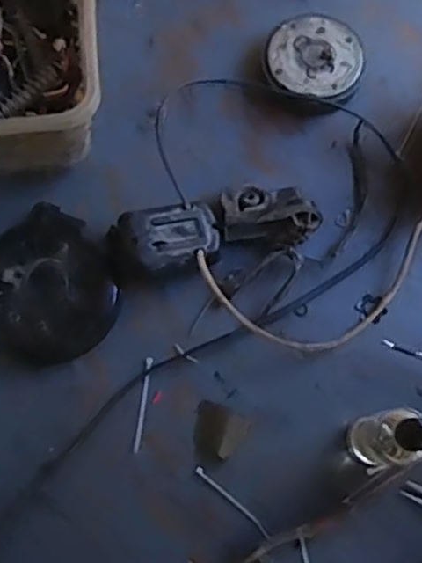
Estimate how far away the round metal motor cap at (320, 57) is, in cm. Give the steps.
Edges: (263, 57), (364, 57)
True size ~ 9.7 cm
Apparent size = 364 - 263 = 101 px
Focal length ~ 650 px
Depth = focal length * true size / apparent size = 650 * 9.7 / 101 = 62.4 cm
